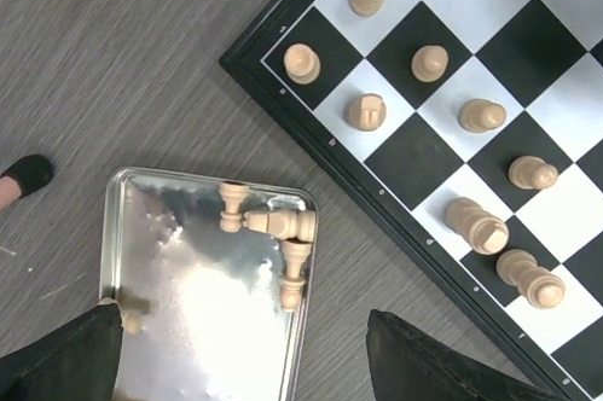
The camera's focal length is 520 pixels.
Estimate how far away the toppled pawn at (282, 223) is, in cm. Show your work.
True size ≈ 3.7 cm
Endpoints: (244, 220), (314, 227)
Apparent size = √((314 − 244)² + (227 − 220)²) = 70 px
Distance = focal length × true size ÷ apparent size = 520 × 3.7 ÷ 70 = 27.5 cm
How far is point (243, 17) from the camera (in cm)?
27.4
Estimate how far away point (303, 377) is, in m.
0.318
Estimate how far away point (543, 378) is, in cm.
27.6
